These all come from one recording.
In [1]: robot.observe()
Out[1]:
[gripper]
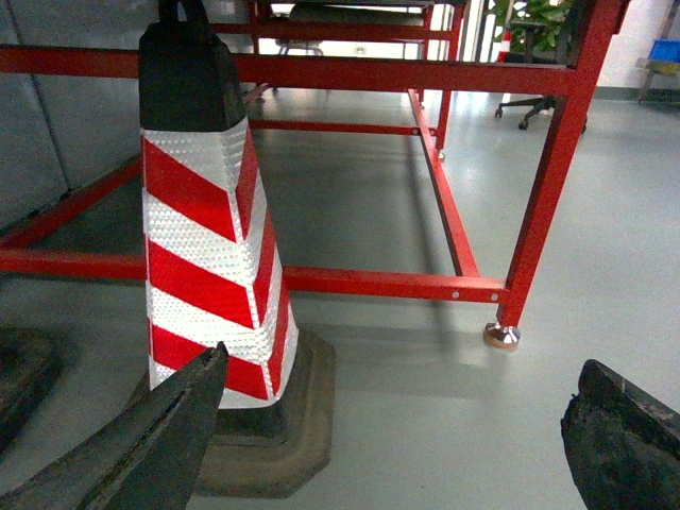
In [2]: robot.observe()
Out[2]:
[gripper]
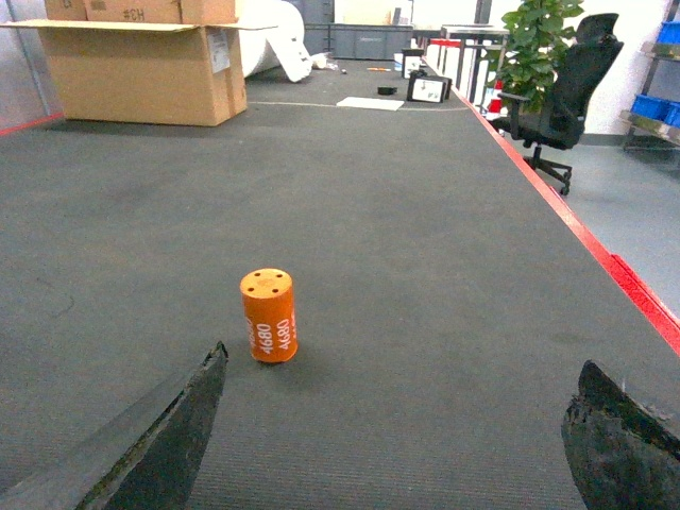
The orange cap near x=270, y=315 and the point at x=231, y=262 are 22 centimeters apart.
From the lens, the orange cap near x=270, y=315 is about 36 centimeters away.
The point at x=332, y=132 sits 114 centimeters from the camera.
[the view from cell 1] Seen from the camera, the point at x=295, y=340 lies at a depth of 77 centimeters.
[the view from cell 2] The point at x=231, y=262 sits 56 centimeters from the camera.
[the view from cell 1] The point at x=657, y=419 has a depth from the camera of 7 centimeters.
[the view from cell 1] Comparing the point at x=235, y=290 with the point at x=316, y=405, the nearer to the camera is the point at x=235, y=290.
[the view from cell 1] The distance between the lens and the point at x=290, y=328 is 76 centimeters.
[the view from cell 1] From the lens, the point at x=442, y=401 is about 82 centimeters away.
